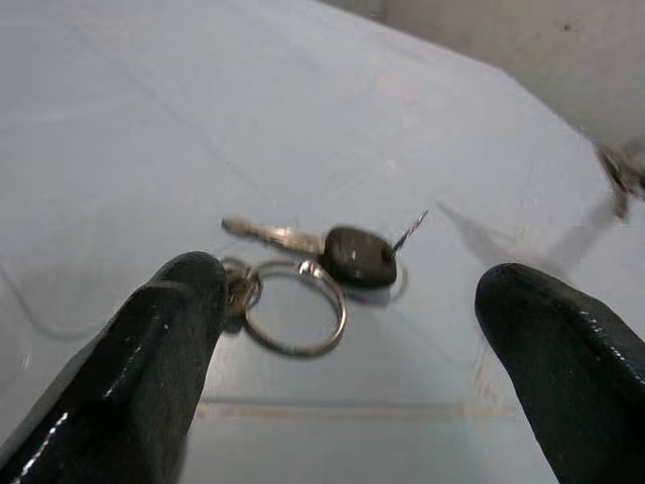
Q1. Depth reading at pixel (x=210, y=46)? Roughly is fine. Don't use digits.
A1. thirty-five centimetres

Q2. Is pixel (x=293, y=178) in excess of 50 centimetres from the lens? (yes/no)
A2. no

Q3. Pixel (x=310, y=403) or pixel (x=485, y=313): which one is farther away from the camera?
A3. pixel (x=310, y=403)

Q4. Find the distance between pixel (x=324, y=405) and the camera. Roughly is fine. Don't use digits.
A4. thirteen centimetres

Q5. From the camera, how far is pixel (x=320, y=323)? Roughly is fine. Don't use digits.
A5. fifteen centimetres

Q6. At what distance from the camera does pixel (x=243, y=85) appear? Roughly is fine. Don't use digits.
A6. thirty-one centimetres

